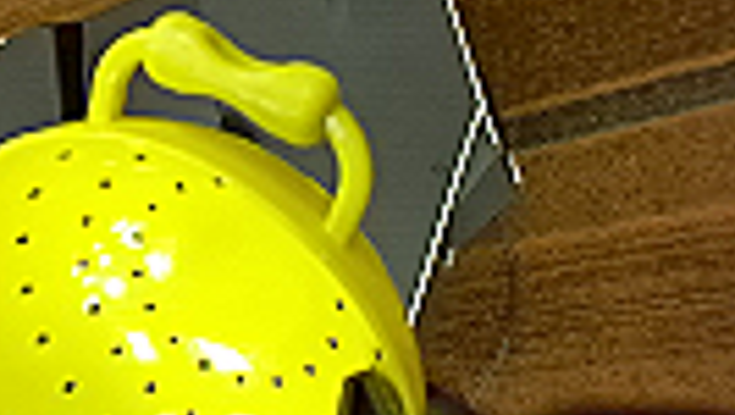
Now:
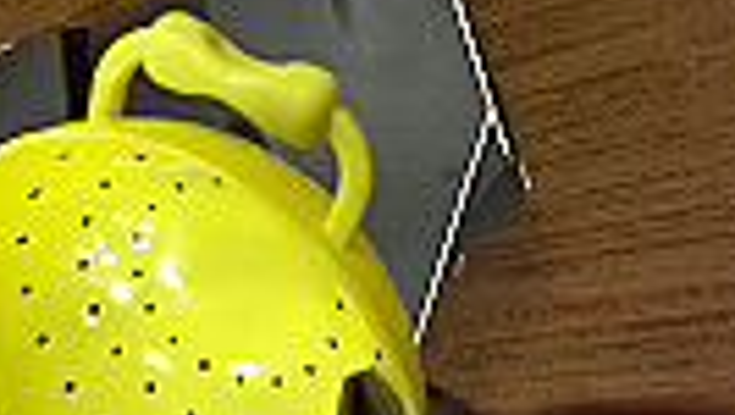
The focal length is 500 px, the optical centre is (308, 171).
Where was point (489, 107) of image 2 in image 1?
[478, 100]
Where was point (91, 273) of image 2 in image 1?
moved
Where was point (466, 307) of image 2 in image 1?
[458, 300]
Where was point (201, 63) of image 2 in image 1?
moved
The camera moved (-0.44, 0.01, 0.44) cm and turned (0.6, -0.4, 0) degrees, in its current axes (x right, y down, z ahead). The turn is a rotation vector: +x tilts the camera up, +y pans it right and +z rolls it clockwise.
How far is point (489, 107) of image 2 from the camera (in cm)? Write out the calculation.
Same point in image 1: (478, 100)
Lens distortion: small
Corrected for the turn = (478, 100) rotated by (-0.6, 0.4, 0) degrees = (482, 105)
Shift in x = 482 - 489 = -7 px, too small to triangulate
Estimated depth ≈ 40.1 cm
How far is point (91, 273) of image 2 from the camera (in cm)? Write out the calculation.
Same point in image 1: it moved, so can't triangulate
Estimated depth ≈ 14.7 cm
